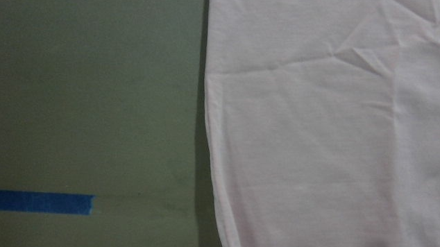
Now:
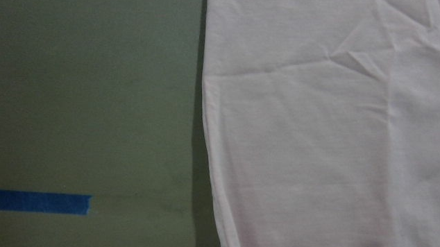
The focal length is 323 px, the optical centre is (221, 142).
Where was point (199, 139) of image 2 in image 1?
[202, 137]
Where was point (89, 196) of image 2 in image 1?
[92, 196]
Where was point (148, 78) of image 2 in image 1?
[150, 76]
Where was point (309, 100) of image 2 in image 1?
[313, 97]
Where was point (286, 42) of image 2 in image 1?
[290, 39]
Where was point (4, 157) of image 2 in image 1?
[6, 157]
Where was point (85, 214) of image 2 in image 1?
[87, 214]
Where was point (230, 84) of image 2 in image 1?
[233, 82]
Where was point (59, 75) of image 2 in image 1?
[60, 74]
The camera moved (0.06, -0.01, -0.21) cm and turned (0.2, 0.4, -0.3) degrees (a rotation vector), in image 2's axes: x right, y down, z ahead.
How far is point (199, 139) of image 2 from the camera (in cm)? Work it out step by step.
In image 1: (202, 137)
Lens distortion: small
Corrected for the turn = (202, 137) rotated by (-0.2, -0.4, 0.3) degrees = (200, 138)
Parallax in x = 200 - 199 = 1 px, too small to triangulate
Estimated depth ≈ 18.0 cm
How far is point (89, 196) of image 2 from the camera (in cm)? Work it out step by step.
In image 1: (92, 196)
Lens distortion: small
Corrected for the turn = (92, 196) rotated by (-0.2, -0.4, 0.3) degrees = (89, 197)
Parallax in y = 197 - 196 = 1 px, too small to triangulate
Estimated depth ≈ 17.3 cm
